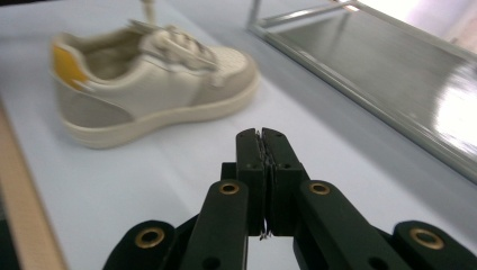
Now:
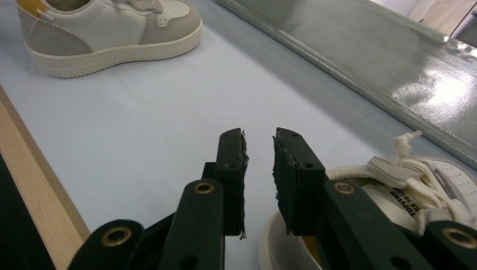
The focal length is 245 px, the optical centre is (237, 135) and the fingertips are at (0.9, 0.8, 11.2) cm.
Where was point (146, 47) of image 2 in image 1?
[196, 110]
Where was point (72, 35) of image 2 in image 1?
[113, 106]
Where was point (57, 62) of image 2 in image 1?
[95, 134]
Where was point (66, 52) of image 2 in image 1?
[105, 123]
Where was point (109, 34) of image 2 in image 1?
[156, 99]
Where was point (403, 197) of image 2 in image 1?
out of view
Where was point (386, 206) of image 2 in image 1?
out of view
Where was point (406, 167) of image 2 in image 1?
out of view
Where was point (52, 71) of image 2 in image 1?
[88, 143]
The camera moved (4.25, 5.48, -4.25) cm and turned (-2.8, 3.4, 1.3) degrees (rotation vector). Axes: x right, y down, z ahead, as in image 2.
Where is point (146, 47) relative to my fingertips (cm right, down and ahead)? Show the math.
Match in image 1: (196, 110)
Lens distortion: small
With the camera's turn undone = (196, 110) rotated by (2.8, -3.4, -1.3) degrees = (180, 99)
Shift in y = 99 - 47 = 52 px
Pixels from centre = 99 - 135 = -36 px
Depth = (focal length * move down - pixels from centre * move ahead) / shift = (245 * 5.48 - (-36) * (-4.25)) / 52 = (1342.6 - 153) / 52 = 1189.6 / 52 = 22.9 cm
Right of the camera = (x - centre x) * depth / focal length = (146 - 237) * 22.9 / 245 = -8.5 cm
Down from the camera = (y - centre y) * depth / focal length = (47 - 135) * 22.9 / 245 = -8.2 cm
Offset = (right, down, depth) - fingertips = (-8.5, -8.2, 22.9) - (0.9, 0.8, 11.2) = (-9.4, -9.0, 11.7) cm
Between the fingers? no
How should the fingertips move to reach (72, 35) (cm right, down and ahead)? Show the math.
Match in image 1: (113, 106)
Lens distortion: small
With the camera's turn undone = (113, 106) rotated by (2.8, -3.4, -1.3) degrees = (92, 96)
Shift in y = 96 - 35 = 61 px
Pixels from centre = 96 - 135 = -39 px
Depth = (focal length * move down - pixels from centre * move ahead) / shift = (245 * 5.48 - (-39) * (-4.25)) / 61 = (1342.6 - 165.75) / 61 = 1176.85 / 61 = 19.3 cm
Right of the camera ≈ -13.2 cm
Down from the camera ≈ -8.0 cm
Offset = (right, down, depth) - fingertips = (-13.2, -8.0, 19.3) - (0.9, 0.8, 11.2) = (-14.1, -8.8, 8.1) cm
Between the fingers? no
